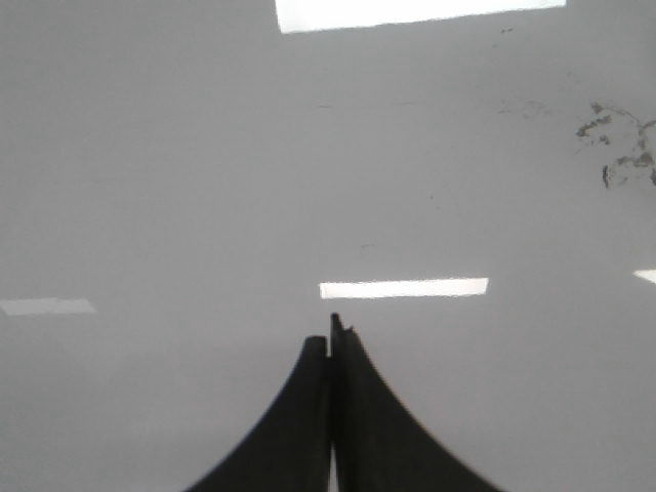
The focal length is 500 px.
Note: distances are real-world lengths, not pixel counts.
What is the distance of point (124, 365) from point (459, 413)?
216 mm

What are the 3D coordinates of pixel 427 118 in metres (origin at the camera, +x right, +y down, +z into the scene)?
(0.070, -0.078, 0.342)

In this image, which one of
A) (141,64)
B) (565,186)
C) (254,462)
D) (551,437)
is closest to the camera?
(254,462)

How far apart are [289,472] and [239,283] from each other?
0.901 feet

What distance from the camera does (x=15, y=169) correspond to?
35.8 centimetres

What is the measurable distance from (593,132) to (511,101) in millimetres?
56

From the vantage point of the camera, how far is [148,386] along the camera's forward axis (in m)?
0.33

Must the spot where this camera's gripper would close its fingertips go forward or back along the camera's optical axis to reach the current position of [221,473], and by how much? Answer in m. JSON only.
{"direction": "back", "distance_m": 0.051}

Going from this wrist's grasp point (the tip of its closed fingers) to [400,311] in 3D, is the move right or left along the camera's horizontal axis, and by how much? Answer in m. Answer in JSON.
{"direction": "right", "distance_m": 0.045}

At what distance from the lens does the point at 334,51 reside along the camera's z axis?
1.160 ft

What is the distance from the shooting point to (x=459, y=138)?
1.112 feet

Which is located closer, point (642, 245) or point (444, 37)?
point (642, 245)

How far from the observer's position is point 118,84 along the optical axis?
0.36m

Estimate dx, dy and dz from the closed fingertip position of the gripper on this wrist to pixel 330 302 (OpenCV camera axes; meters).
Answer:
(0.001, 0.013, 0.211)

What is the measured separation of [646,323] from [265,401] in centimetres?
24.0

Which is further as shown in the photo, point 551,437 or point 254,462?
point 551,437

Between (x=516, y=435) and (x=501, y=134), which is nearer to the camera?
(x=516, y=435)

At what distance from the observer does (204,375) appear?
12.87 inches

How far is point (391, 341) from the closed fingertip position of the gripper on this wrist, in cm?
21.2

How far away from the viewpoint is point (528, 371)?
1.024 feet

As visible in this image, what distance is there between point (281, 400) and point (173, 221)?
0.28 metres

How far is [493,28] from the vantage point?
13.70 inches

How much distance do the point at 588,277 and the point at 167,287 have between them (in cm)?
27.1

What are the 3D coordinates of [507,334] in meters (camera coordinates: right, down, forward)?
(0.114, 0.063, 0.317)

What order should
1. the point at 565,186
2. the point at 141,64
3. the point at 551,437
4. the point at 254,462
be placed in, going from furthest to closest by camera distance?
the point at 141,64 → the point at 565,186 → the point at 551,437 → the point at 254,462

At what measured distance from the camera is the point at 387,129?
0.34 metres

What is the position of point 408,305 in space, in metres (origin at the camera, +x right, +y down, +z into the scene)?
(0.054, 0.046, 0.324)
